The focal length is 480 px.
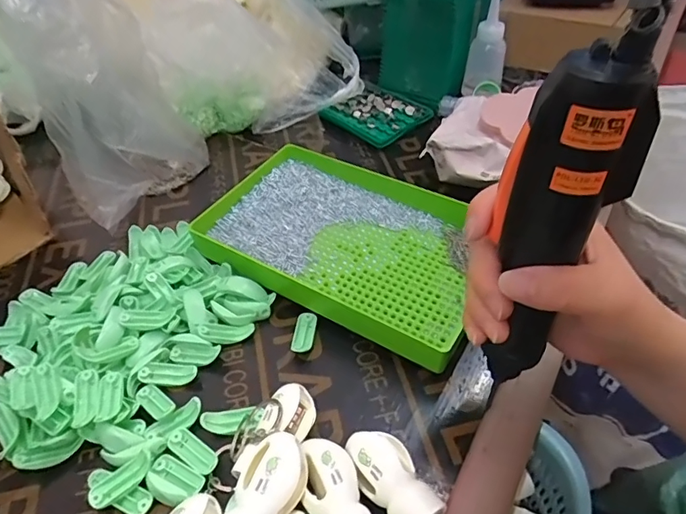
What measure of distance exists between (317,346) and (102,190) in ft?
0.823

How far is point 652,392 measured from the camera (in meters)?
0.276

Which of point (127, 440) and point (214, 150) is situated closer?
point (127, 440)

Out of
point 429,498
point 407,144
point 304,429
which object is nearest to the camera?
point 429,498

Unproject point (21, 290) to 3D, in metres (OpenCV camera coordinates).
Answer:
(-0.281, 0.029, 0.420)

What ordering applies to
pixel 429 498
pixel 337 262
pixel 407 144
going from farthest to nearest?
pixel 407 144, pixel 337 262, pixel 429 498

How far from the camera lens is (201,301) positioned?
381 mm

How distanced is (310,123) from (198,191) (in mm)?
160

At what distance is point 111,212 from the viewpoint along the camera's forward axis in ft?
1.479

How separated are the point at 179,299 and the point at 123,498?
14.3 cm

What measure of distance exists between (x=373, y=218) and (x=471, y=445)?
0.702 feet

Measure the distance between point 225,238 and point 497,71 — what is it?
408mm

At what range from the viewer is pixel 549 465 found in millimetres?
380

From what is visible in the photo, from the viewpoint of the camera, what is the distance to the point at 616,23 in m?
0.561

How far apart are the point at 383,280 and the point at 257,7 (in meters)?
0.490

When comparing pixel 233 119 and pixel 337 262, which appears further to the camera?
pixel 233 119

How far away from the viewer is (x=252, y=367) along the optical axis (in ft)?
1.186

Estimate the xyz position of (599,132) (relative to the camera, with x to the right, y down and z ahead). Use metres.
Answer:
(0.094, -0.046, 0.176)

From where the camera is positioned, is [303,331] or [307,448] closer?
[307,448]

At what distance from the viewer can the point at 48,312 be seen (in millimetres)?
389

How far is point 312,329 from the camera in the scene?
0.375 metres

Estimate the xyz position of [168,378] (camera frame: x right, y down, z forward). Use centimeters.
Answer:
(-12.7, 8.9, 35.0)

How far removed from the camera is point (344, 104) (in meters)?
0.585
